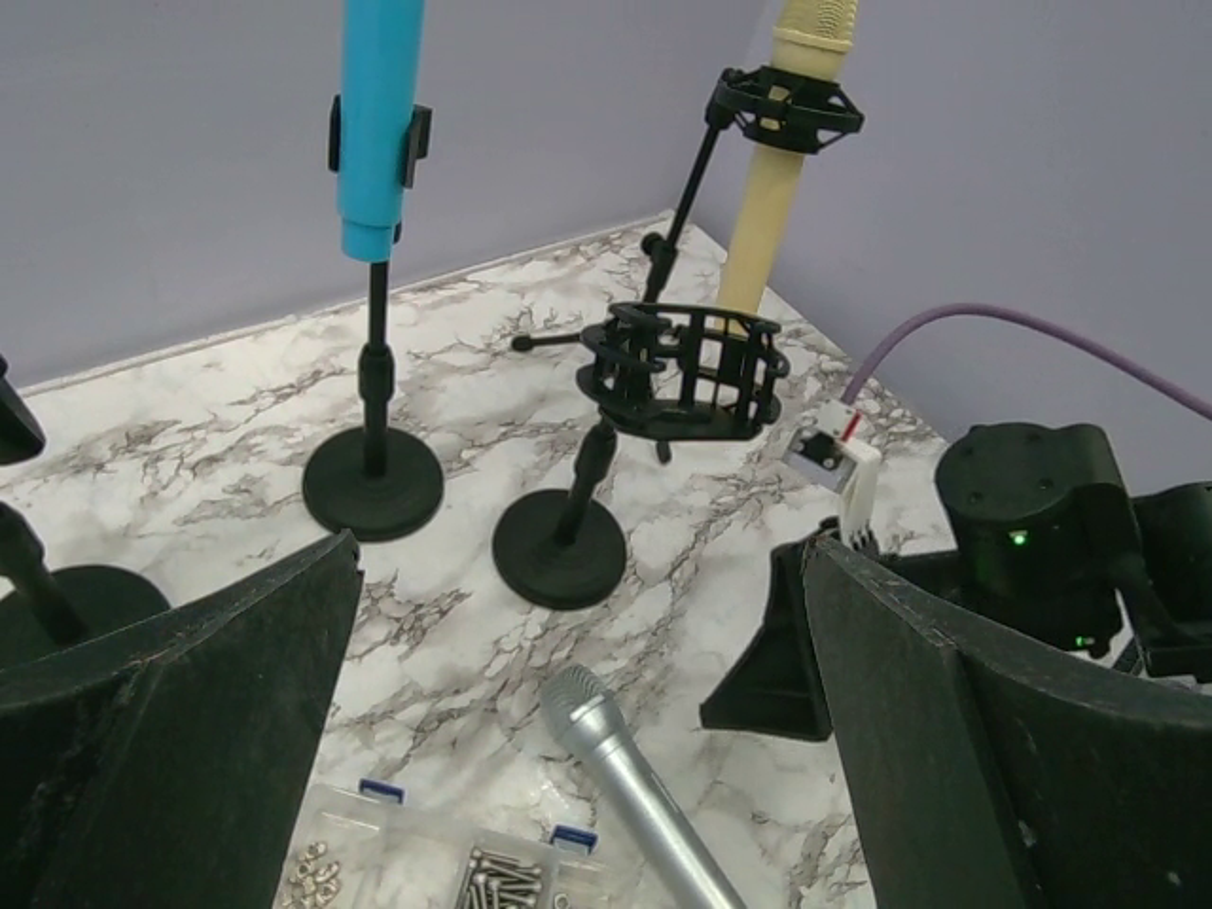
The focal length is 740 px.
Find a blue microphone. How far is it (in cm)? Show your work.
Pixel: (381, 55)
Opposite edges: (339, 128), (406, 132)
Size in pixels = sqrt((406 - 339)**2 + (132 - 128)**2) = 67 px
True size ~ 3.0 cm
Distance from the camera = focal length * true size / size in pixels = 740 * 3.0 / 67 = 33.1 cm
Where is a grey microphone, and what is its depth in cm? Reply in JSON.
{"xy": [582, 714], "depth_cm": 48.1}
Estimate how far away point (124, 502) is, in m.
0.541
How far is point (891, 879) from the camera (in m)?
0.106
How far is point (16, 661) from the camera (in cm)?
44.0
